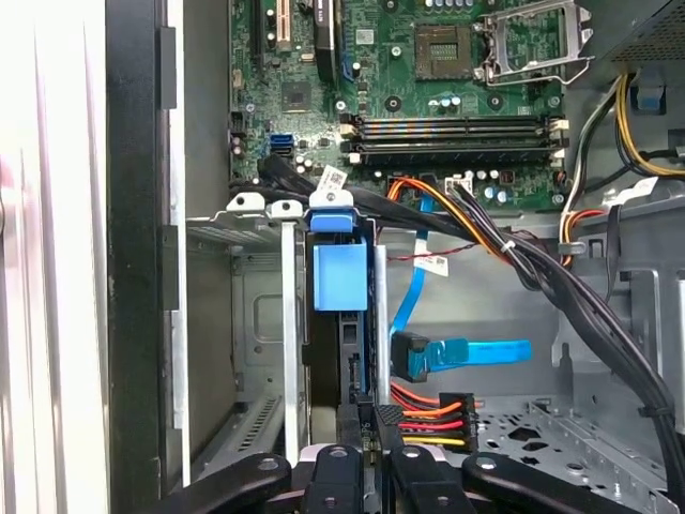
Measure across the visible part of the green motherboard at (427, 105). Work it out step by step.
Actual size ≈ 24.5 cm
Edges: (231, 105), (562, 105)
Size in pixels = 562 - 231 = 331 px
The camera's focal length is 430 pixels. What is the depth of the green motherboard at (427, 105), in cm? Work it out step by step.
Distance from the camera = focal length × actual size / size in pixels = 430 × 24.5 / 331 = 31.8 cm
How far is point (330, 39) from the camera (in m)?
0.248
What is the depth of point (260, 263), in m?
0.326
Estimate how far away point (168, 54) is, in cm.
16.1
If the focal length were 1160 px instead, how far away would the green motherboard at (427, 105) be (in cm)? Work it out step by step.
Distance from the camera = focal length × actual size / size in pixels = 1160 × 24.5 / 331 = 85.9 cm
